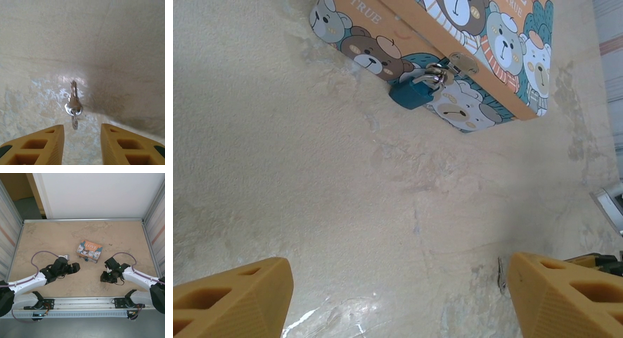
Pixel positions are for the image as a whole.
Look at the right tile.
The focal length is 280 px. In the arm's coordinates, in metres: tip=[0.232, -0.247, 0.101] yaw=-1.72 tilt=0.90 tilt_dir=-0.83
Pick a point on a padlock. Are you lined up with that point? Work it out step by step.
Padlock: pixel (410, 92)
Where the gripper would land if it went straight down: (306, 250)
Gap right in the picture ≈ 0.059 m
Gap up in the picture ≈ 0.109 m
Picture right, in the arm's axes = (cos(yaw), sin(yaw)) = (cos(-1.72), sin(-1.72)) = (-0.149, -0.989)
Picture up, in the arm's axes = (-sin(yaw), cos(yaw)) = (0.989, -0.149)
Move = gap right * picture right + gap up * picture up = 0.059 * (-0.149, -0.989) + 0.109 * (0.989, -0.149) = (0.099, -0.075) m
New position = tip + move = (0.232, -0.247) + (0.099, -0.075) = (0.331, -0.322) m
Length of the move = sqrt(0.099^2 + (-0.075)^2) = 0.124 m
Lined up (within 0.02 m)? 0.124 >= 0.02, so no
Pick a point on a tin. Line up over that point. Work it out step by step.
Tin: pixel (405, 21)
Where the gripper would land if it went straight down: (306, 250)
Gap right in the picture ≈ 0.025 m
Gap up in the picture ≈ 0.126 m
Picture right, in the arm's axes = (cos(yaw), sin(yaw)) = (cos(-1.72), sin(-1.72)) = (-0.149, -0.989)
Picture up, in the arm's axes = (-sin(yaw), cos(yaw)) = (0.989, -0.149)
Move = gap right * picture right + gap up * picture up = 0.025 * (-0.149, -0.989) + 0.126 * (0.989, -0.149) = (0.121, -0.043) m
New position = tip + move = (0.232, -0.247) + (0.121, -0.043) = (0.353, -0.290) m
Length of the move = sqrt(0.121^2 + (-0.043)^2) = 0.128 m
Already lined up (within 0.02 m)? 0.128 >= 0.02, so no
